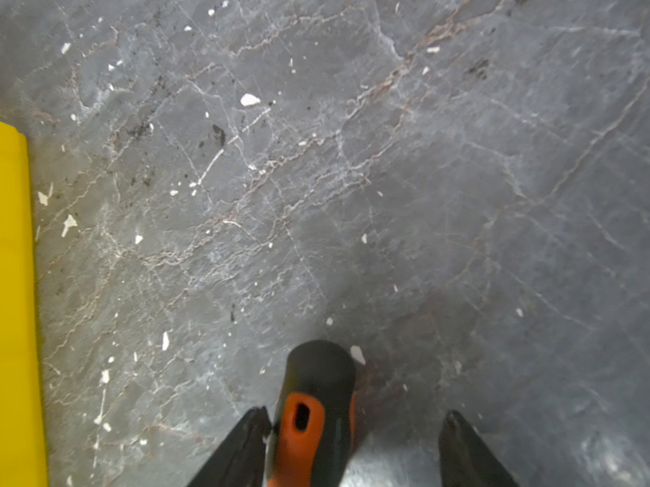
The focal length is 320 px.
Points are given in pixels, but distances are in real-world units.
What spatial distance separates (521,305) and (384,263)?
4.5 cm

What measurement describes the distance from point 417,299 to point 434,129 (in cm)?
5.5

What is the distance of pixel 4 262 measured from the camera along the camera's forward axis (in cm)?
16.6

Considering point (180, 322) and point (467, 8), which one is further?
point (180, 322)

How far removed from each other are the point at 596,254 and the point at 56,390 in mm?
230

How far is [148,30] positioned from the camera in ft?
0.531

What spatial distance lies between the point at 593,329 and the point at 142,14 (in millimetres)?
222

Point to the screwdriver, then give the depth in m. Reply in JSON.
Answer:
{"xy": [311, 431], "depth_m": 0.091}

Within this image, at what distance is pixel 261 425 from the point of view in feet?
0.307

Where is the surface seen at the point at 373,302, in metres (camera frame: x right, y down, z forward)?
(0.018, 0.019, 0.113)

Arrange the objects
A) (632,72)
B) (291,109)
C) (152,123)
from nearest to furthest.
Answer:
1. (632,72)
2. (291,109)
3. (152,123)

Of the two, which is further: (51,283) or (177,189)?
(51,283)

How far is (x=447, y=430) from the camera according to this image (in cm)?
8.7

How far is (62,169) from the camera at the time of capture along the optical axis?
17.7 centimetres

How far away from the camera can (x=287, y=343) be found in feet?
0.410

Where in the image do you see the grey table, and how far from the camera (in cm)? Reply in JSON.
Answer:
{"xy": [511, 151], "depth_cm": 9.9}

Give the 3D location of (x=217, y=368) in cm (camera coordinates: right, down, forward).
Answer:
(-4.2, 4.7, 13.6)

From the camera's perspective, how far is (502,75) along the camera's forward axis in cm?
10.1

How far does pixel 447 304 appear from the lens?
0.104 metres
